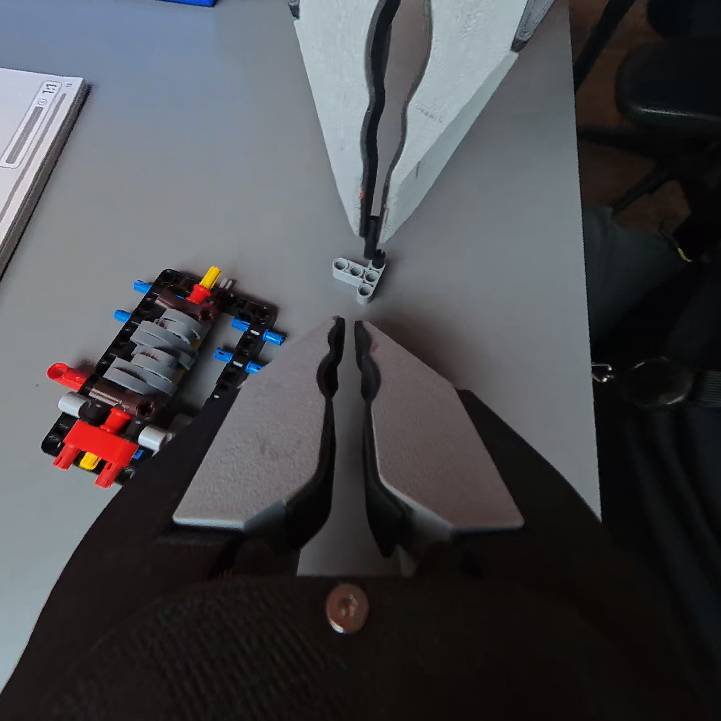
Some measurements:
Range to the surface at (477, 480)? The surface at (477, 480) sits about 7.3 cm away.
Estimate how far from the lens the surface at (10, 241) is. It's 16.7 cm away.
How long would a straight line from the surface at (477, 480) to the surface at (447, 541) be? Around 1.4 cm, point to point.
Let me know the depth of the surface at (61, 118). The depth is 18.9 cm.
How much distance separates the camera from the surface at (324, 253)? Its depth is about 18.1 cm.
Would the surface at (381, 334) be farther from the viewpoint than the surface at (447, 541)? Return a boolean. True
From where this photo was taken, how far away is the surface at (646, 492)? 20.6 cm, roughly.
